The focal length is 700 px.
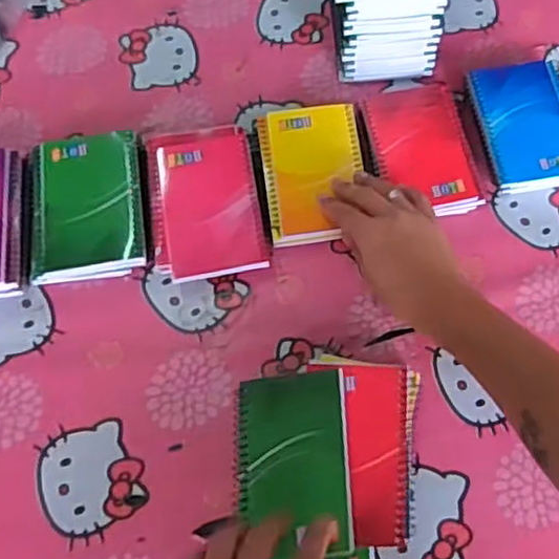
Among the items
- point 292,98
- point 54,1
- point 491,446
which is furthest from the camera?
point 54,1

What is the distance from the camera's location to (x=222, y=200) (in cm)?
64.2

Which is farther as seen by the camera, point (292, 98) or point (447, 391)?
point (292, 98)

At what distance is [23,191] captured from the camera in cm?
66.1

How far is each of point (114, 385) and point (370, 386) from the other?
0.211 m

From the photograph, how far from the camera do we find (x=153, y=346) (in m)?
0.616

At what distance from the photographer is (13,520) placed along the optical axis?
1.904 feet

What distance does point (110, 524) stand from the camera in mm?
571

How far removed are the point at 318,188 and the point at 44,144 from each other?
254 millimetres

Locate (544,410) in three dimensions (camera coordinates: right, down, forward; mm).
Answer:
(170, 84, 434)

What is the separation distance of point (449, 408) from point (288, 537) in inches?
6.38

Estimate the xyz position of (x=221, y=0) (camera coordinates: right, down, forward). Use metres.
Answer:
(-0.059, -0.301, 0.757)

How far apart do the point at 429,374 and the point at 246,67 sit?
14.34 inches

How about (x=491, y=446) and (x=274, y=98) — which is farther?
(x=274, y=98)

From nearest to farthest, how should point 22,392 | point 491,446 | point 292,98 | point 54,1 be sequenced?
point 491,446 < point 22,392 < point 292,98 < point 54,1

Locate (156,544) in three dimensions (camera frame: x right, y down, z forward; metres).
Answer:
(-0.086, 0.196, 0.561)

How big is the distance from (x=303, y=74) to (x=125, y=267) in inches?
10.26

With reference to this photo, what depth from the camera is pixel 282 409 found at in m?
0.552

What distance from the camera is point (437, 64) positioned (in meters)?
0.679

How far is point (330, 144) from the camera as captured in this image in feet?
2.125

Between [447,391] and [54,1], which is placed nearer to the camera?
[447,391]

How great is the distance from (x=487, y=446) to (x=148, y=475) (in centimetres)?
26.6

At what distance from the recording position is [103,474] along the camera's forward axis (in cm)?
58.5
